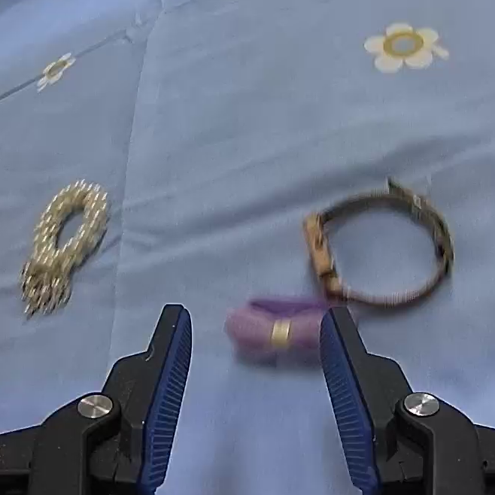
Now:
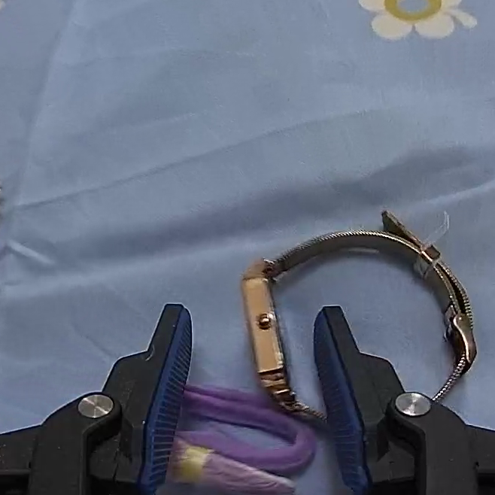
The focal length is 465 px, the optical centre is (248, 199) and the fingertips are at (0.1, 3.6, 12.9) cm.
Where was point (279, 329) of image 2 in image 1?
[327, 258]
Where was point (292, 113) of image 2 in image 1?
[323, 127]
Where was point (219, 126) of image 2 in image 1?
[273, 139]
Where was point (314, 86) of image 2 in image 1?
[337, 107]
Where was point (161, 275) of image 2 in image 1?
[243, 238]
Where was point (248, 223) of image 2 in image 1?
[300, 198]
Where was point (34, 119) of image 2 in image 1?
[128, 145]
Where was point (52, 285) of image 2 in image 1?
[160, 256]
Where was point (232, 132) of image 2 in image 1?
[283, 142]
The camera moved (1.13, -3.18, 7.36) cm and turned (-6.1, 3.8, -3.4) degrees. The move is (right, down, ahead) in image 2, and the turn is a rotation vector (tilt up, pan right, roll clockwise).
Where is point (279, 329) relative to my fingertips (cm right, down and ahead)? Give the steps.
In image 1: (327, 258)
Lens distortion: small
With the camera's turn undone = (327, 258) rotated by (6.1, -3.8, 3.4) degrees = (293, 211)
Disparity in y = 211 - 329 = -118 px
Pixels from centre = 211 - 199 = 12 px
Depth = (focal length * move down - pixels from centre * move ahead) / disparity = (465 * (-3.18) - 12 * 7.36) / (-118) = (-1478.7 - 88.32) / (-118) = -1567.02 / (-118) = 13.3 cm
Right of the camera = (x - centre x) * depth / focal length = (279 - 248) * 13.3 / 465 = 0.9 cm
Down from the camera = (y - centre y) * depth / focal length = (329 - 199) * 13.3 / 465 = 3.7 cm
Offset = (right, down, depth) - fingertips = (0.9, 3.7, 13.3) - (0.1, 3.6, 12.9) = (0.8, 0.1, 0.4) cm
Is that point where the fingertips would close? yes
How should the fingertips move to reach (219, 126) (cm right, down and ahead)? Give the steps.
In image 1: (273, 139)
Lens distortion: small
With the camera's turn undone = (273, 139) rotated by (6.1, -3.8, 3.4) degrees = (247, 89)
Disparity in y = 89 - 126 = -37 px
Pixels from centre = 89 - 199 = -110 px
Depth = (focal length * move down - pixels from centre * move ahead) / disparity = (465 * (-3.18) - (-110) * 7.36) / (-37) = (-1478.7 - (-809.6)) / (-37) = -669.1 / (-37) = 18.1 cm
Right of the camera = (x - centre x) * depth / focal length = (219 - 248) * 18.1 / 465 = -1.1 cm
Down from the camera = (y - centre y) * depth / focal length = (126 - 199) * 18.1 / 465 = -2.8 cm
Offset = (right, down, depth) - fingertips = (-1.1, -2.8, 18.1) - (0.1, 3.6, 12.9) = (-1.2, -6.4, 5.2) cm
Is that point where the fingertips would close? no
